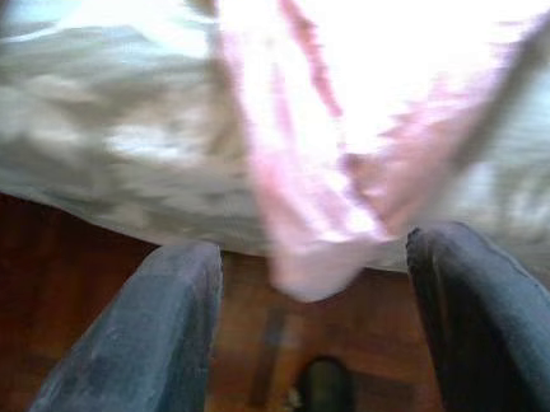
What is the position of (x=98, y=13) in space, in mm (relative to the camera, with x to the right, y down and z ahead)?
(-90, -98, 267)

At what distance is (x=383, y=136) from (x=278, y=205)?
2.15 inches

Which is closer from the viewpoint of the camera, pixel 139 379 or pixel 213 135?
pixel 139 379

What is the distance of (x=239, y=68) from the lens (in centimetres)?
23.1

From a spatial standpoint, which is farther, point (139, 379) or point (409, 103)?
point (409, 103)

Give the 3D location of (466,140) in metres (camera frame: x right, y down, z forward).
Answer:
(0.099, -0.034, 0.259)

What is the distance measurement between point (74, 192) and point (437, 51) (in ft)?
0.86

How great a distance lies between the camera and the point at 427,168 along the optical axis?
0.738 feet

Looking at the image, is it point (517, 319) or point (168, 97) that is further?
point (168, 97)

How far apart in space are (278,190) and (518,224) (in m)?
0.14

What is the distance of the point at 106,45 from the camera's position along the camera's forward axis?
0.27m

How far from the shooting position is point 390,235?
0.24m

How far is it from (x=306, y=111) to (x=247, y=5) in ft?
0.18

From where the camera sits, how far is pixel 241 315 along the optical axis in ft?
2.20

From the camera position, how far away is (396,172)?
8.72 inches

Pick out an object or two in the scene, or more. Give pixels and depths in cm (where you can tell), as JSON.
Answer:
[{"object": "wooden parquet floor", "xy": [52, 303]}, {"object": "pink cartoon-print quilt", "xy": [318, 174], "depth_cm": 22.0}, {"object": "bed", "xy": [91, 136], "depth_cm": 29.5}]

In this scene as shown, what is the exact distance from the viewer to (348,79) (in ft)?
0.70

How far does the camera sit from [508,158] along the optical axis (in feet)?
0.85
